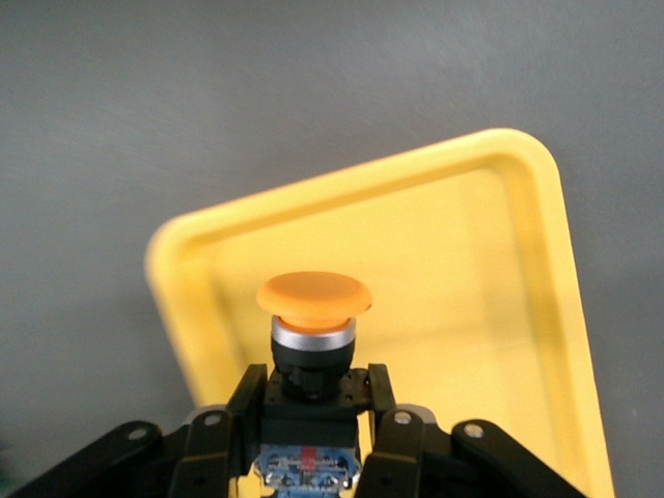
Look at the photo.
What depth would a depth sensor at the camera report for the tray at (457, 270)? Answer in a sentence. Seen from the camera, the tray at (457, 270) lies at a depth of 28.3 centimetres.
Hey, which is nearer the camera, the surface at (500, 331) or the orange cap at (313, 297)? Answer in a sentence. Between the surface at (500, 331) and the orange cap at (313, 297), the one that comes first in depth is the orange cap at (313, 297).
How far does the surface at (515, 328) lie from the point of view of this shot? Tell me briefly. The surface at (515, 328) sits 28.9 centimetres from the camera.
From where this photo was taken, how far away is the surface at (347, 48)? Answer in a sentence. The range from the camera to the surface at (347, 48) is 26.0 centimetres.
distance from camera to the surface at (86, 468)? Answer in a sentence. The surface at (86, 468) lies at roughly 9.4 centimetres from the camera.
